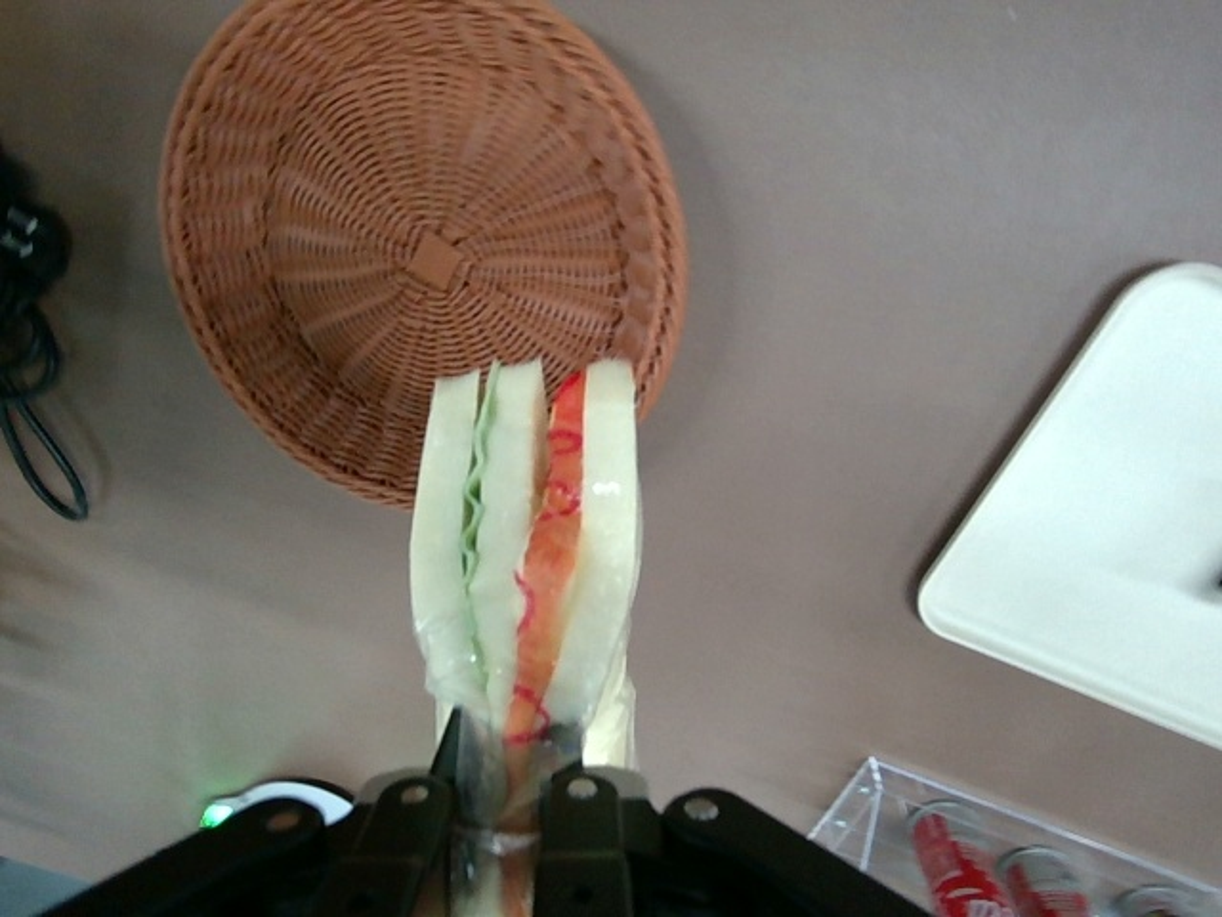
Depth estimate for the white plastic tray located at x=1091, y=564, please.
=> 48.1 cm
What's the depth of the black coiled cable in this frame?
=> 45.6 cm
